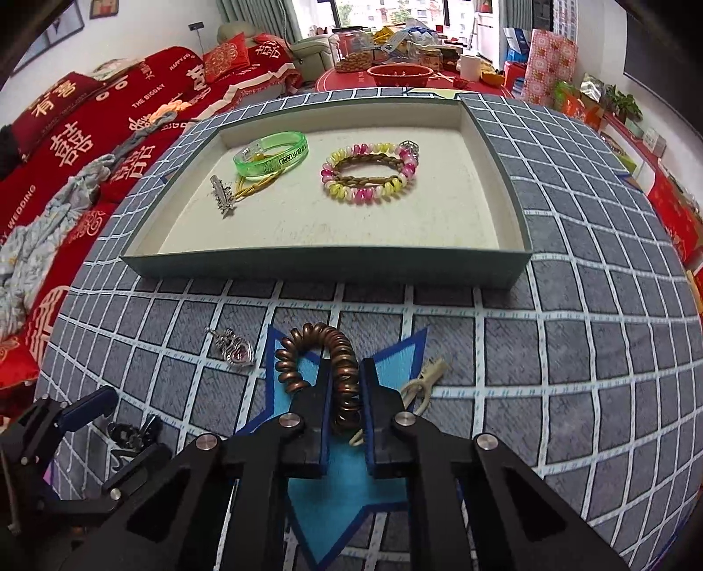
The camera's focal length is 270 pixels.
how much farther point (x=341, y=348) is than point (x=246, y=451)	2 inches
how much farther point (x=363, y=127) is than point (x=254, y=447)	7 inches
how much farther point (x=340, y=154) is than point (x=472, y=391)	3 inches
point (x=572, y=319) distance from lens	5 inches
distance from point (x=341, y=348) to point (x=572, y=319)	5 inches
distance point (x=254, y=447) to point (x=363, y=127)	12 inches
